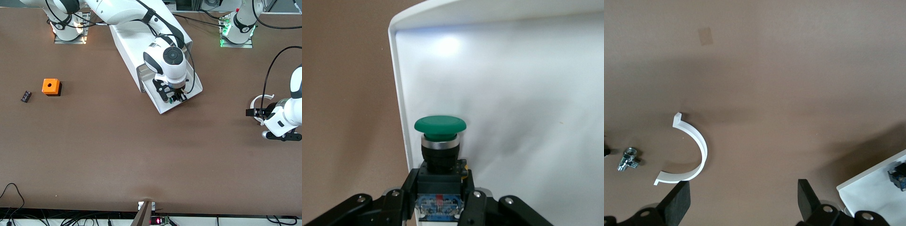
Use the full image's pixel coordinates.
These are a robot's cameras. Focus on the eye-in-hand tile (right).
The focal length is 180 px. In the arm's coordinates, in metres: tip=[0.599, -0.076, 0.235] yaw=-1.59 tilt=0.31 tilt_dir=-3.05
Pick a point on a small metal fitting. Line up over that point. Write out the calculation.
Small metal fitting: pixel (627, 159)
Going straight down, the gripper lands at: (747, 100)
Offset right in the picture ≈ -0.275 m
Offset up in the picture ≈ -0.124 m
Picture right, in the arm's axes = (cos(yaw), sin(yaw)) = (cos(-1.59), sin(-1.59)) = (-0.019, -1.000)
Picture up, in the arm's axes = (-sin(yaw), cos(yaw)) = (1.000, -0.019)
Move = offset right · picture right + offset up · picture up = -0.275 · (-0.019, -1.000) + (-0.124) · (1.000, -0.019) = (-0.119, 0.277) m
Goal = tip + move = (0.599, -0.076) + (-0.119, 0.277) = (0.480, 0.201) m
Distance to move = √((-0.119)² + 0.277²) = 0.301 m
Lined up before the move (within 0.02 m)? 0.301 ≥ 0.02, so no
